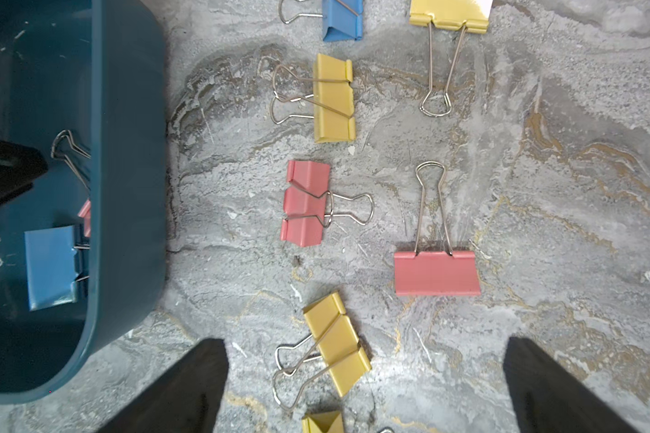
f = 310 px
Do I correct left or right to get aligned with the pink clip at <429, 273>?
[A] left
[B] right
[B]
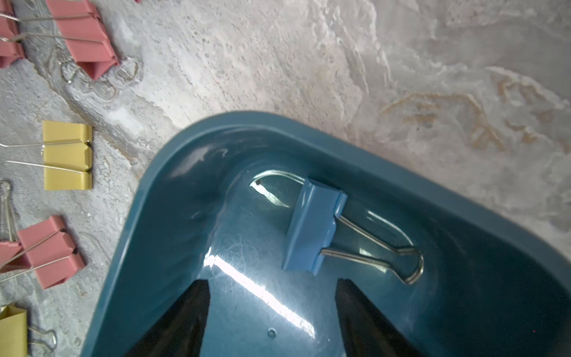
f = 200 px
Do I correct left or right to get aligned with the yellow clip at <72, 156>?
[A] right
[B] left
[B]
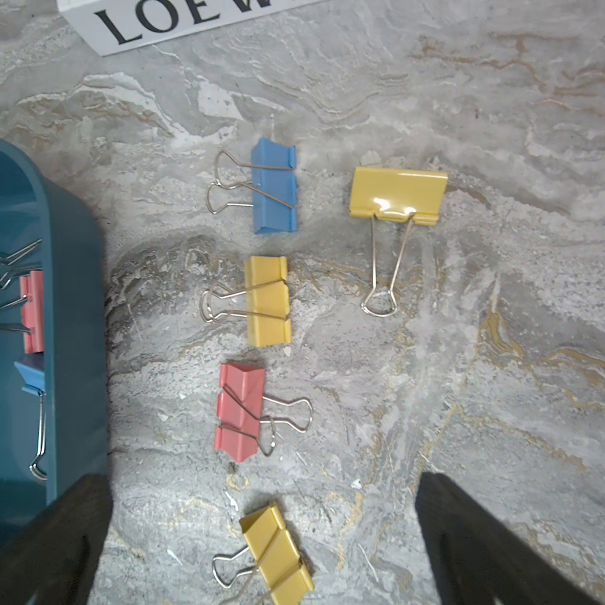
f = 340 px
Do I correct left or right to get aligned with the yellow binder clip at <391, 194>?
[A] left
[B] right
[B]
